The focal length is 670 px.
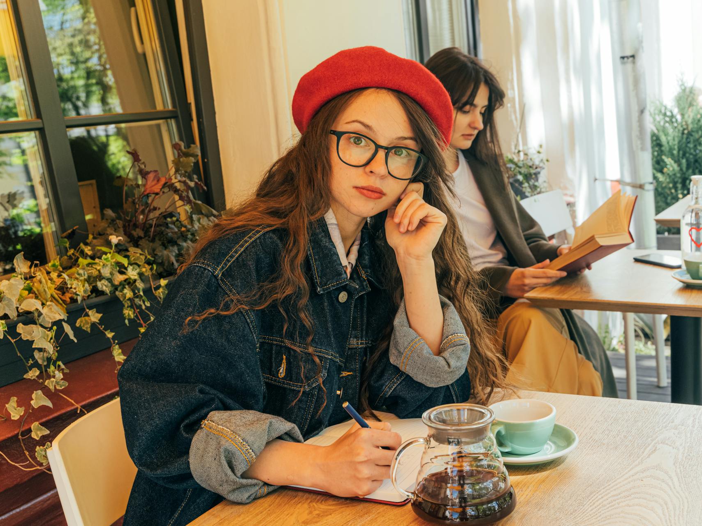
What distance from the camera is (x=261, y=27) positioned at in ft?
7.33

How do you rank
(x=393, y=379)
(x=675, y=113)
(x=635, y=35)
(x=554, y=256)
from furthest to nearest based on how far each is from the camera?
(x=675, y=113) > (x=635, y=35) > (x=554, y=256) > (x=393, y=379)

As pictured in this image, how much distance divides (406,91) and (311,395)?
0.62 meters

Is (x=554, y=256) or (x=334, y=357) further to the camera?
(x=554, y=256)

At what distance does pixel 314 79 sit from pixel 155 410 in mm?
724

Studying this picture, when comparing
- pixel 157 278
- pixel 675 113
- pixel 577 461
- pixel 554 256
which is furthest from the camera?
pixel 675 113

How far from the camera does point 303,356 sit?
1.22 metres

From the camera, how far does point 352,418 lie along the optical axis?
125 cm

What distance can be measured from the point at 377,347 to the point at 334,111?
48 centimetres

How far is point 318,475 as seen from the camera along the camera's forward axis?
0.96 meters

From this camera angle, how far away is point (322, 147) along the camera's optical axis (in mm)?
1342

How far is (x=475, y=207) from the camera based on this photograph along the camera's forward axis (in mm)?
2797

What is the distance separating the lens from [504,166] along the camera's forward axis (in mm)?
2851

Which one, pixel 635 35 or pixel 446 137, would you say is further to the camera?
pixel 635 35

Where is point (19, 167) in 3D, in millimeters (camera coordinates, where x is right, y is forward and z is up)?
(-938, 1921, 271)

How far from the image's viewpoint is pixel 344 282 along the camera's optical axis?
131 centimetres

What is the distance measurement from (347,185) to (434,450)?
639 mm

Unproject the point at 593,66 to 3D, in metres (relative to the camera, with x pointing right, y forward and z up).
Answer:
(1.59, 4.38, 1.29)

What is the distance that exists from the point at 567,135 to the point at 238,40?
8.76 feet

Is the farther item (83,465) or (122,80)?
(122,80)

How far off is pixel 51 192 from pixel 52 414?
0.74 m

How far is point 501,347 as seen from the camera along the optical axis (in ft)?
7.25

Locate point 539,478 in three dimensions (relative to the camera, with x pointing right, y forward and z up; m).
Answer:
(0.26, 0.94, -0.30)
